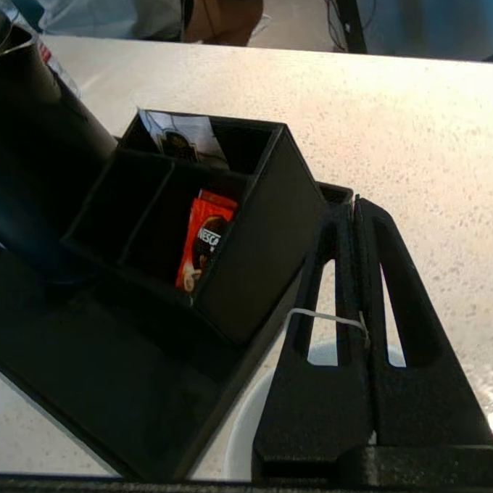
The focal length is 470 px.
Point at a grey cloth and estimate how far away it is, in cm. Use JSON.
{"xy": [99, 4], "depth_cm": 102.5}
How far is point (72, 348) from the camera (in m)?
0.363
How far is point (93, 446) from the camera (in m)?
0.302
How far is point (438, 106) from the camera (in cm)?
40.9
